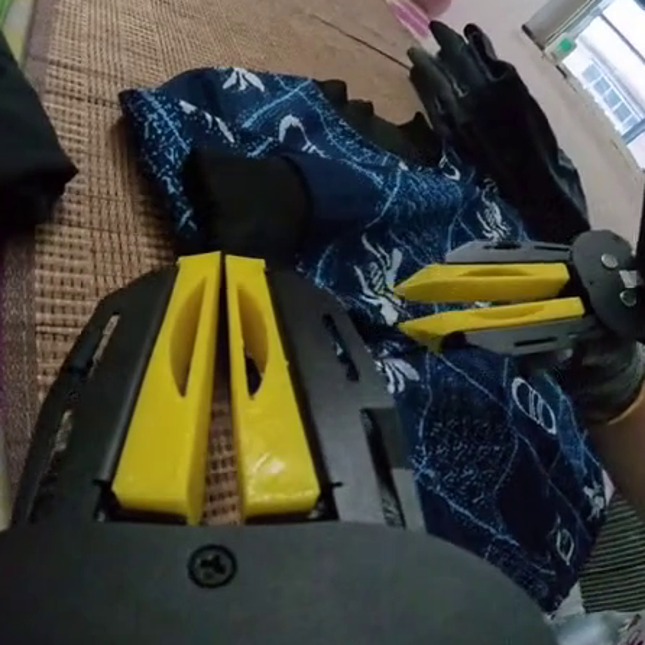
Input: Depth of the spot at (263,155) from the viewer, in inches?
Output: Around 9.4 inches.
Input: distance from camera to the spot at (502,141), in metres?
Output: Looks like 0.475 metres.
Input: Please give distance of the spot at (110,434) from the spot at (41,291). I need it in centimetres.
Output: roughly 10.6 centimetres
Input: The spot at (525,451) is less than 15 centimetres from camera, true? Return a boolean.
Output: False
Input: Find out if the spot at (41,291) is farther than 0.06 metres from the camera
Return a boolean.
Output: True
